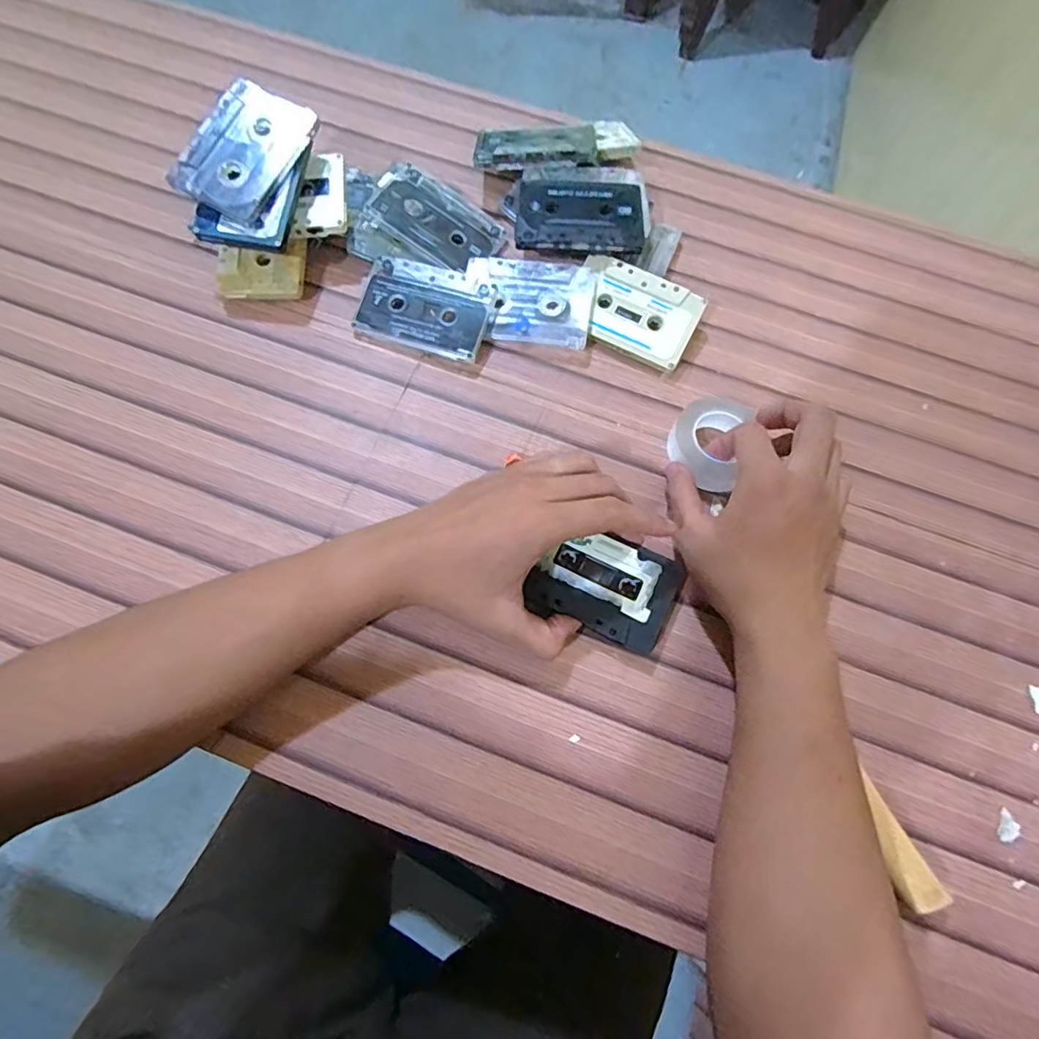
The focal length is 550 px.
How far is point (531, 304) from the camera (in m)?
0.42
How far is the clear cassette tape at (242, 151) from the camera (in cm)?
39.7
